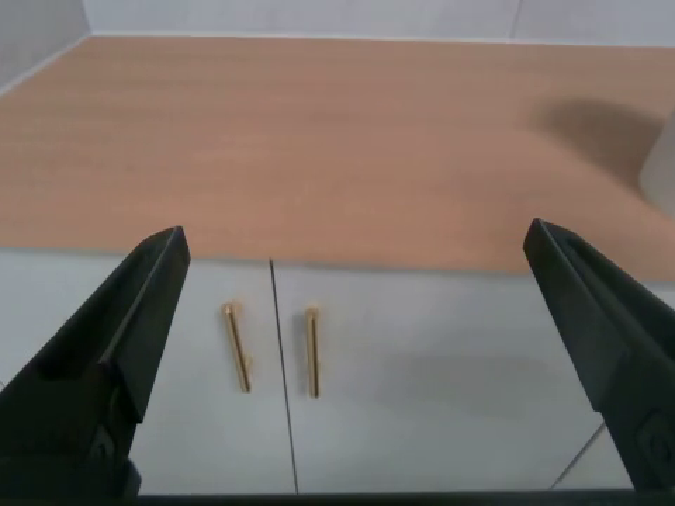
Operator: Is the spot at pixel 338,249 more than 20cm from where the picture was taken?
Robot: Yes.
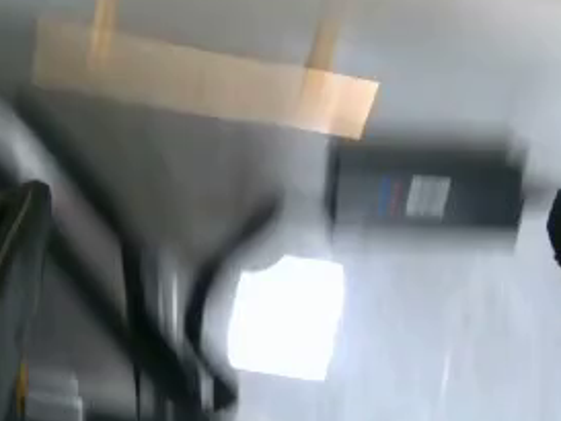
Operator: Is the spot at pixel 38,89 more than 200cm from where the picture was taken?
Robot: No.
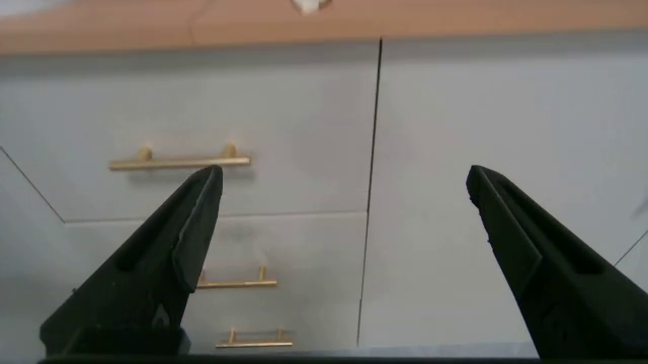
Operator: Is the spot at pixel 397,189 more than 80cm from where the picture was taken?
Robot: No.
